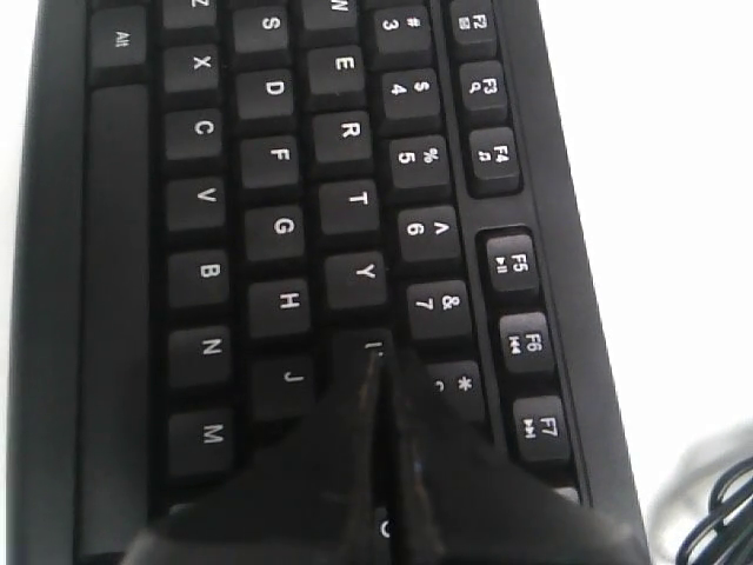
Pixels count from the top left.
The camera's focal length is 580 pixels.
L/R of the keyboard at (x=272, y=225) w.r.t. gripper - Left
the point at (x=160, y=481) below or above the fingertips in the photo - Below
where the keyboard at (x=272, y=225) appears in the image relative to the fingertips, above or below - Above
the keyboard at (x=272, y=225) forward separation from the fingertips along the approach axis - 3.7cm
